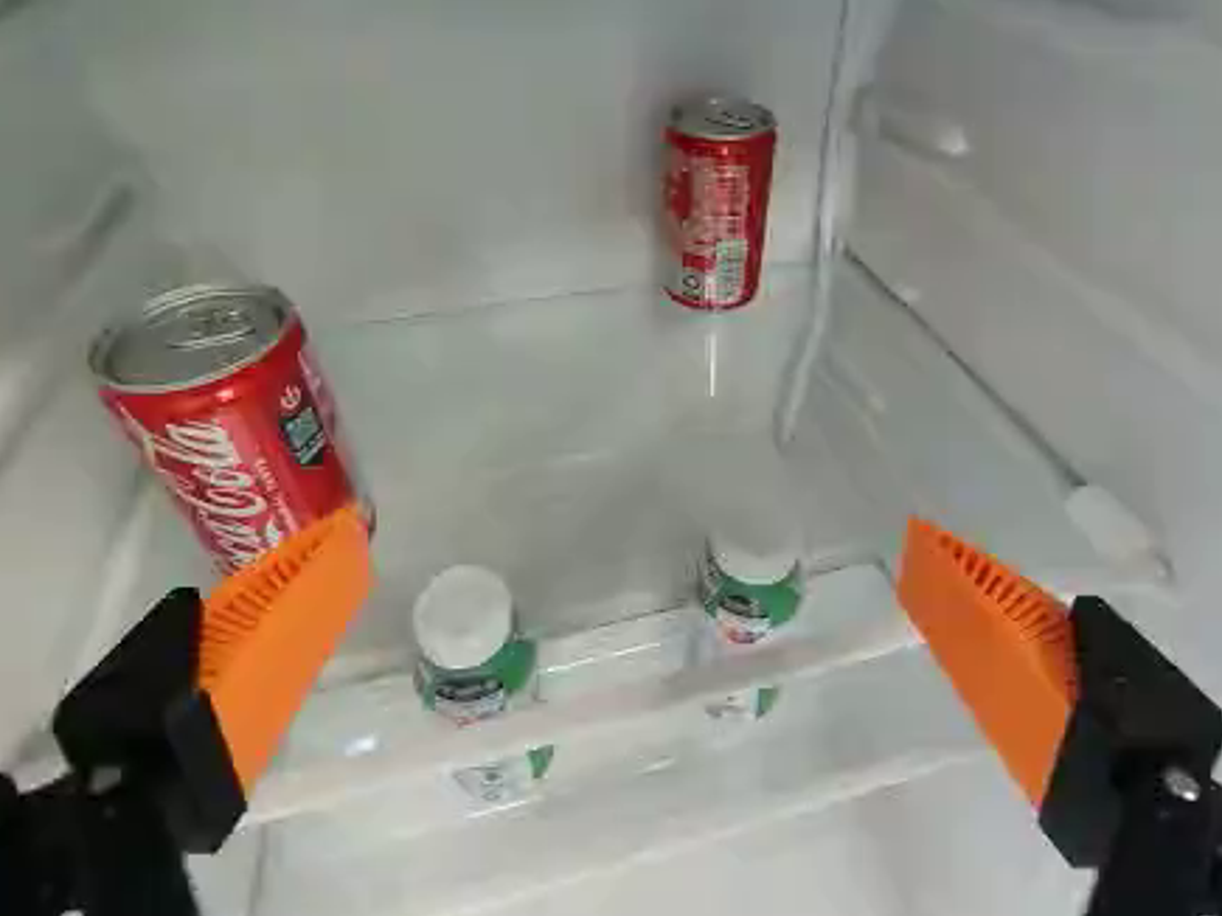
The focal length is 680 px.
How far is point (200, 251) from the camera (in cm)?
34.8
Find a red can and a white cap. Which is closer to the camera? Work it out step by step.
Red can: at (717, 139), depth ≈ 32.4 cm
White cap: at (462, 611), depth ≈ 28.2 cm
Depths: 28.2 < 32.4
Closer: white cap
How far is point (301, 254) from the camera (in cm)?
36.5
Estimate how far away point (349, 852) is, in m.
0.333
